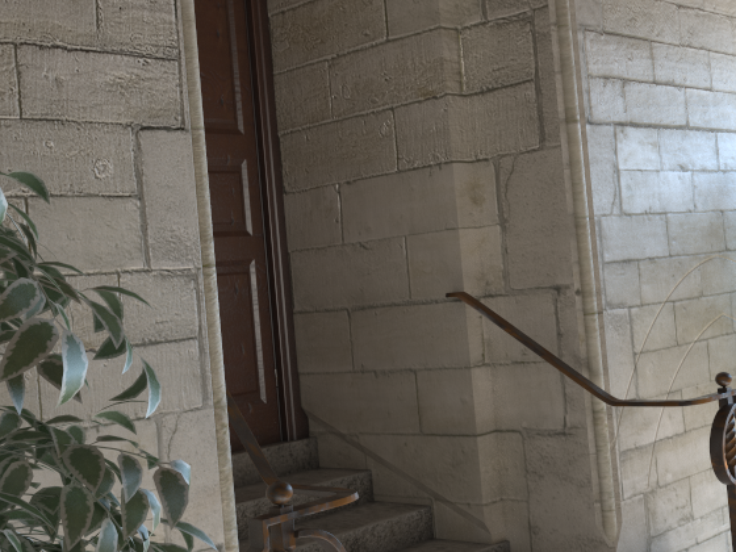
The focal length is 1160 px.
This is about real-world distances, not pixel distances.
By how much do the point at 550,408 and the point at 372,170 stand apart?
0.94 meters

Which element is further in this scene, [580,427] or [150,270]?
[580,427]

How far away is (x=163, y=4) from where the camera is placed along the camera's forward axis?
2.28 m

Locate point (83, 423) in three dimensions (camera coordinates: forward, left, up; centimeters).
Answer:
(210, 50, -26)

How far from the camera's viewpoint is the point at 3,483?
1.16 meters

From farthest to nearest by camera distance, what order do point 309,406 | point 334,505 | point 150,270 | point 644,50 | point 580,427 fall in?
1. point 309,406
2. point 644,50
3. point 580,427
4. point 150,270
5. point 334,505

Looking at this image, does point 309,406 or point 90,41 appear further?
point 309,406

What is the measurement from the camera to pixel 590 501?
3.27 meters

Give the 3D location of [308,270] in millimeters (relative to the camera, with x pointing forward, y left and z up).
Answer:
(3929, 199, 20)

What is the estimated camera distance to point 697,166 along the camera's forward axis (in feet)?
12.1

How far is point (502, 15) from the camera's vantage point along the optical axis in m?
3.39

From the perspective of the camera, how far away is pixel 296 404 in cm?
398

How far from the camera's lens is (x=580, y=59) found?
10.7ft

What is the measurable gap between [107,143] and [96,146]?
2 cm

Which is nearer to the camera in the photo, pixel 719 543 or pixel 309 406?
pixel 719 543

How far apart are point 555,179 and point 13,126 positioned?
1691 mm

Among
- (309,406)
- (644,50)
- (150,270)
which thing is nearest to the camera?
(150,270)

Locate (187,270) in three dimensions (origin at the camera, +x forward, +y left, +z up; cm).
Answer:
(228, 35, 1)

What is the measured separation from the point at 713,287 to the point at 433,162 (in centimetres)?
102

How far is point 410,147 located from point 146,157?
145cm

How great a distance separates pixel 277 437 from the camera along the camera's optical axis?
13.0 feet

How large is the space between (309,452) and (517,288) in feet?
3.29

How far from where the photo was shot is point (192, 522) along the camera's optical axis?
7.38 ft
